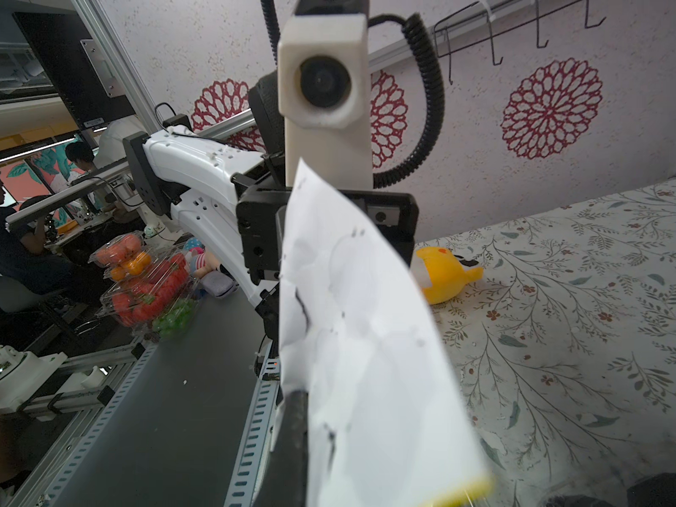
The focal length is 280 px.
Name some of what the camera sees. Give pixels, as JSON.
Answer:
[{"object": "sheet", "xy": [358, 334]}]

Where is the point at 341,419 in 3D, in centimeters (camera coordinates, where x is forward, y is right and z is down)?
(6.8, 0.0, 3.7)

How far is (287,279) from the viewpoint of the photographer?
0.297ft

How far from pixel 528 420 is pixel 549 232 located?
0.37m

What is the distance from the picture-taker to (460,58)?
55.8 centimetres

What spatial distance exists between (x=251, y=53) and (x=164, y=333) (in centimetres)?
62.7

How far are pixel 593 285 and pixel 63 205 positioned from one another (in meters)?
1.00

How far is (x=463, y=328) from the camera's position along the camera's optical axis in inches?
18.46

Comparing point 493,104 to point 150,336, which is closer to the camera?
point 493,104

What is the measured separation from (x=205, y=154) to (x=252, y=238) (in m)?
0.20

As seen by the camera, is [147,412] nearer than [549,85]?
Yes

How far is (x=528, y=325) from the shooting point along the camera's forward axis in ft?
1.46

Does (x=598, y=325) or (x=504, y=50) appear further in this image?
(x=504, y=50)

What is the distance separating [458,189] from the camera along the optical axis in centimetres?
69.3

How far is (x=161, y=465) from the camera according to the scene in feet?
1.40

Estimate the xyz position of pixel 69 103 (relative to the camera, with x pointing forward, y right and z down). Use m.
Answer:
(0.546, -0.582, -0.301)

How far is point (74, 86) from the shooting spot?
0.55 meters

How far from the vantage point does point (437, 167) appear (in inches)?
26.31
